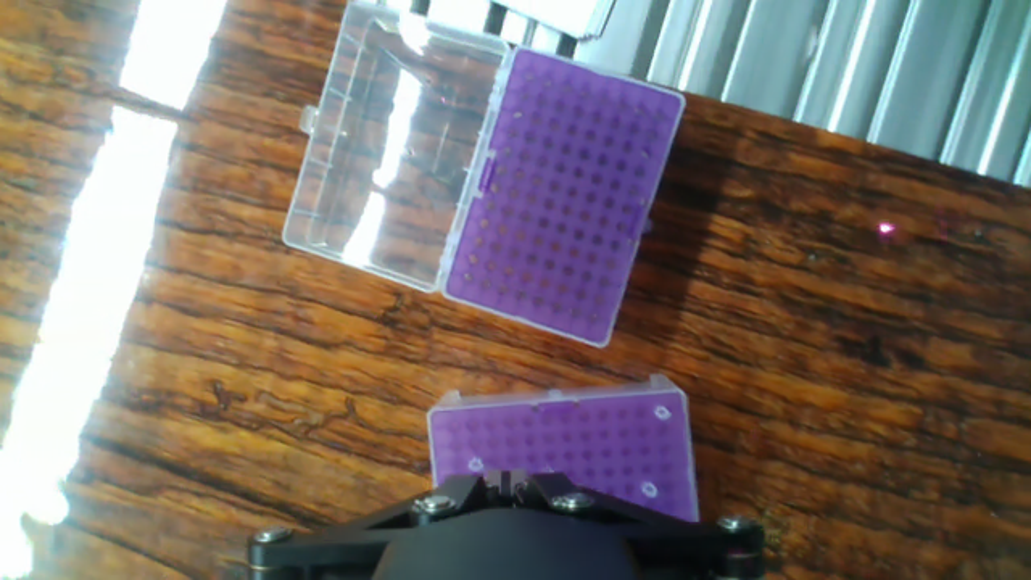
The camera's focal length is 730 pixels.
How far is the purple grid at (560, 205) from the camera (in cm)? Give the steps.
Actual size ≈ 11.8 cm
Endpoints: (525, 319), (600, 76)
Size in the image = sqrt((600 - 525)^2 + (319 - 76)^2) = 254 px
Distance = focal length * actual size / size in the image = 730 * 11.8 / 254 = 33.9 cm
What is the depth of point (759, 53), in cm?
37.9
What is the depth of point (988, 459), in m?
0.380
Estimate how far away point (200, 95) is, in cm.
38.9
